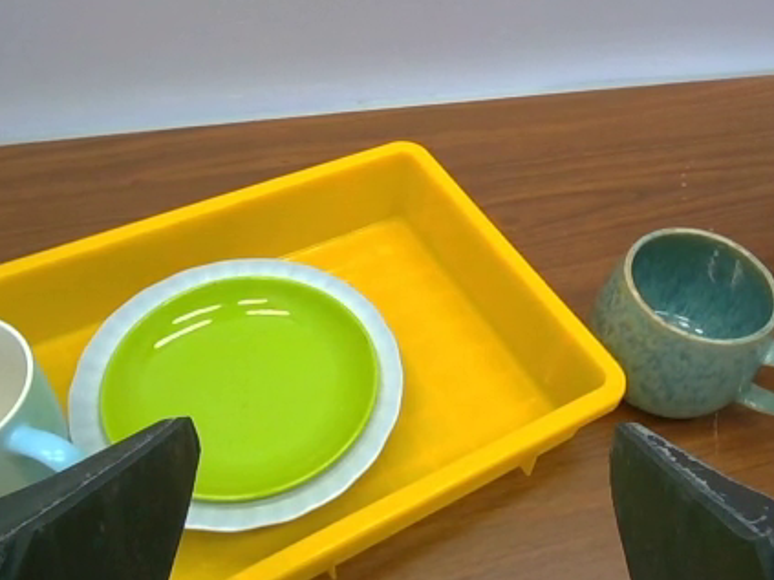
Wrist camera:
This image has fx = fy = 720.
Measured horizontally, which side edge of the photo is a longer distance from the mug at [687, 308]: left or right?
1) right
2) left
2)
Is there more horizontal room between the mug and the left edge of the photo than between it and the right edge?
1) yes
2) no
1)
